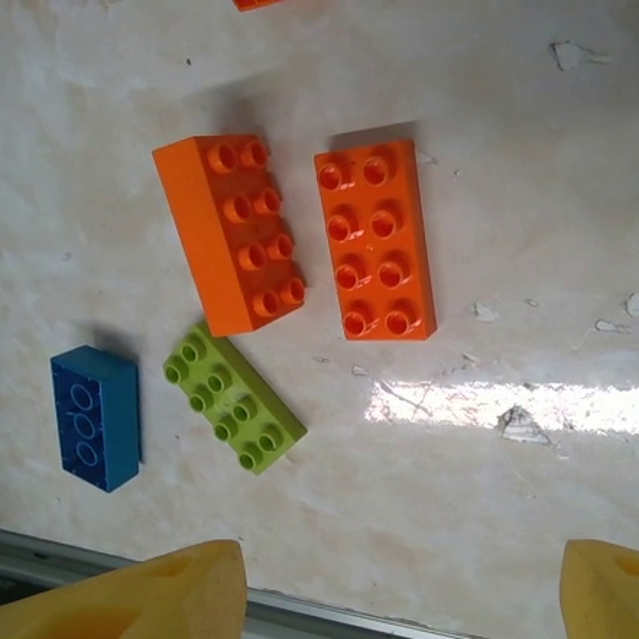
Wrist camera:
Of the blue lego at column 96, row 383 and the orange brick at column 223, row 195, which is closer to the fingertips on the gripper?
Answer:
The orange brick
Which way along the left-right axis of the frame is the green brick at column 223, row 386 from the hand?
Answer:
Left
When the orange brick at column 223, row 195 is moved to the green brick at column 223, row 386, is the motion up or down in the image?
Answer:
Down
